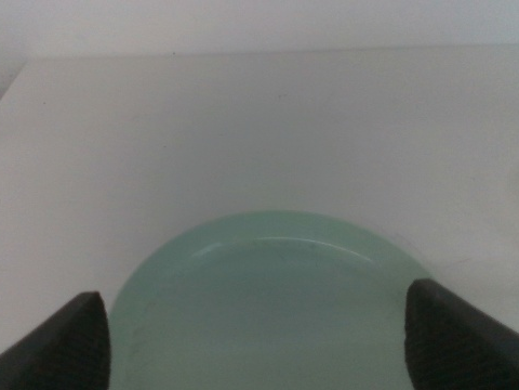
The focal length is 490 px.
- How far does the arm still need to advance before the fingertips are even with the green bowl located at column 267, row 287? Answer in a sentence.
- The approach-axis offset between the TCP and the green bowl located at column 267, row 287 is 6.0 in.
